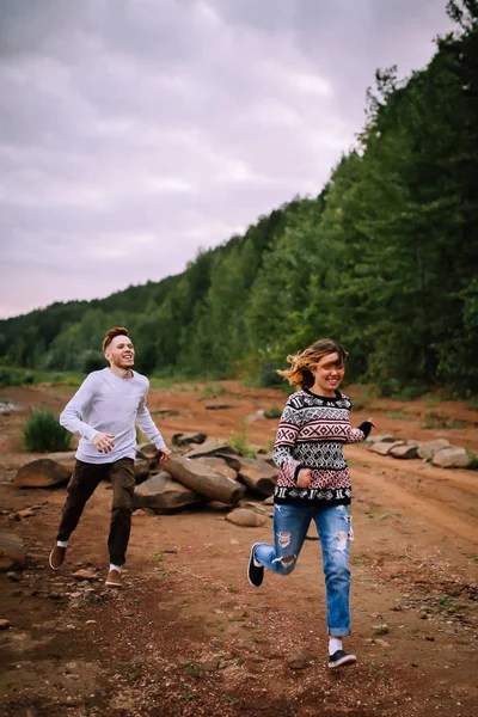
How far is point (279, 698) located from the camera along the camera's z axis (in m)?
3.11

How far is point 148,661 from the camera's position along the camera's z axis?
351 cm

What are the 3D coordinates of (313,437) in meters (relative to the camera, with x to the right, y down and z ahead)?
(0.47, 0.50, 3.59)

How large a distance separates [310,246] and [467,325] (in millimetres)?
14311

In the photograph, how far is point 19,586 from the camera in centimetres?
468

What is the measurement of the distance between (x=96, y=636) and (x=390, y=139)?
62.5 ft

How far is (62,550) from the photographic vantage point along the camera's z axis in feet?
16.5

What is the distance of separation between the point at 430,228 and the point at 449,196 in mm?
1106

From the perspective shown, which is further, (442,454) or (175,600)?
(442,454)

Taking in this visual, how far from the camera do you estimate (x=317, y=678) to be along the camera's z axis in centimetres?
332

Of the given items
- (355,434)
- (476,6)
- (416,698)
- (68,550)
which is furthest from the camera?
(476,6)

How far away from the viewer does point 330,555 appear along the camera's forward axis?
3.45 m

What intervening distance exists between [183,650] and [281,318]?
29.8 m

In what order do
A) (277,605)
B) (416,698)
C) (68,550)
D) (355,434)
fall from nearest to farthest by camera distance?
(416,698)
(355,434)
(277,605)
(68,550)

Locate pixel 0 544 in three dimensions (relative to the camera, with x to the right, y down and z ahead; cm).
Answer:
(-211, 165, 509)

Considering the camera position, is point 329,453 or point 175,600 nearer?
point 329,453

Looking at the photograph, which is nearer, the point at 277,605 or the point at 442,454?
the point at 277,605

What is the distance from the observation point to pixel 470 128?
59.4ft

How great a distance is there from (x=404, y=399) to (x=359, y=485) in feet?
33.6

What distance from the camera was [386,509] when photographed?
25.4 ft

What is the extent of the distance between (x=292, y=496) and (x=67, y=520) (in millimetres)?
2361

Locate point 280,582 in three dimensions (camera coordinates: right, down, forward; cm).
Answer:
(37, 199, 510)

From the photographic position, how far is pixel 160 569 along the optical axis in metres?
5.31
